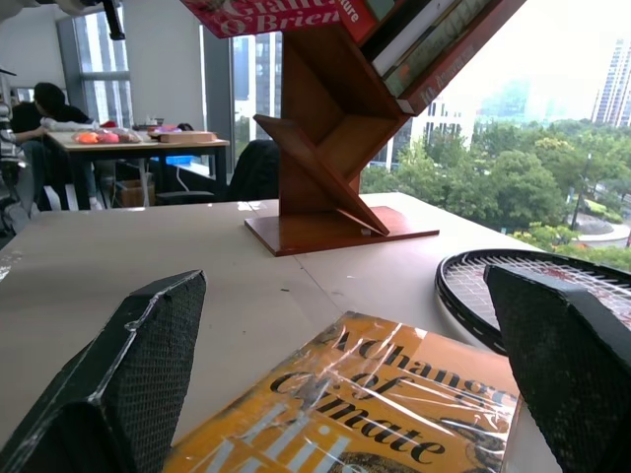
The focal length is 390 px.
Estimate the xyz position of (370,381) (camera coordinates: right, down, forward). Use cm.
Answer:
(4.0, 9.8, 26.1)

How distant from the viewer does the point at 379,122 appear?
58.9cm

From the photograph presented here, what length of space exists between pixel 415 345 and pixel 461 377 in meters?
0.044

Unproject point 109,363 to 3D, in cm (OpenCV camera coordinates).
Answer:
(-3.1, 2.0, 6.0)

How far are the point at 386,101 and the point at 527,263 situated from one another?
27.2cm

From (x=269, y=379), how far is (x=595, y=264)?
39.3 cm

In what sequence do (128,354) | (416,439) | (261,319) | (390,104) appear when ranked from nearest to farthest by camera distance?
(128,354)
(416,439)
(261,319)
(390,104)

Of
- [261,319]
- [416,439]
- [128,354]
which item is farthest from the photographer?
[261,319]

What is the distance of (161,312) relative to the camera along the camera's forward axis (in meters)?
0.075

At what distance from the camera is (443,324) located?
36.3 cm

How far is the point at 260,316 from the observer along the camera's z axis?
1.236 feet

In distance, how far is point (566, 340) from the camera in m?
0.070

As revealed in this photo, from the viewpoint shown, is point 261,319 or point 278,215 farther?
point 278,215

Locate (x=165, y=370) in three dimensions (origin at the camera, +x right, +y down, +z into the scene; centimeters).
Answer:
(-2.8, 2.6, 7.5)

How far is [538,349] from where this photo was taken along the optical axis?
3.09 inches

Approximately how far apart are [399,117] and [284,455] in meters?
0.469

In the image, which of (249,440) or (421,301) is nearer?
(249,440)

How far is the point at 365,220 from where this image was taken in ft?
1.961

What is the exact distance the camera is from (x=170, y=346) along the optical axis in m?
0.078

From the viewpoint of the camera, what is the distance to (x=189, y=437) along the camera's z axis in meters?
0.220

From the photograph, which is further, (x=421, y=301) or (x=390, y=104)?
(x=390, y=104)

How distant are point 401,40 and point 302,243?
0.287m

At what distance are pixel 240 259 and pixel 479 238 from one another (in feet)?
1.183
